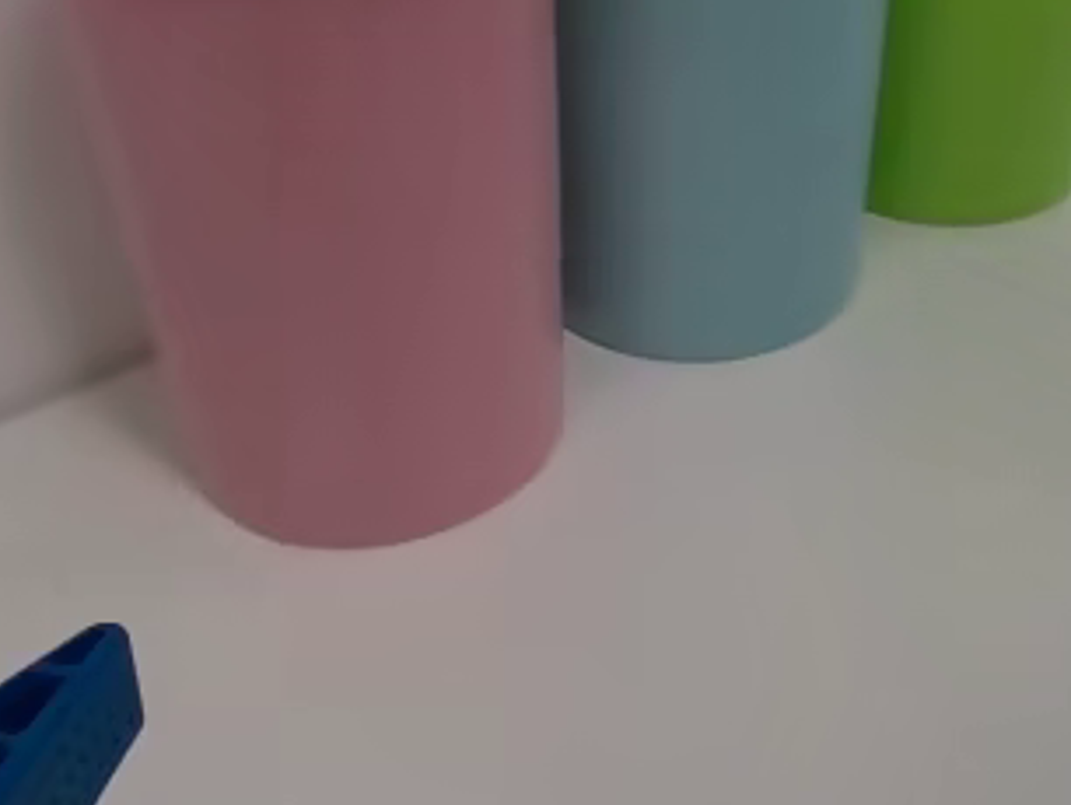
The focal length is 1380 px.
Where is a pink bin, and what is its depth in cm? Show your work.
Location: (320, 173)
Endpoints: (101, 174), (556, 171)
Apparent span = sqrt((556 - 101)^2 + (174 - 171)^2) = 455 px
True span: about 14.7 cm
Distance = focal length * true span / apparent span = 1380 * 14.7 / 455 = 44.6 cm
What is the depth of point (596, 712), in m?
0.43
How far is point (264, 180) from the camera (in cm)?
40.6
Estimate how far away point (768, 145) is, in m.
0.53
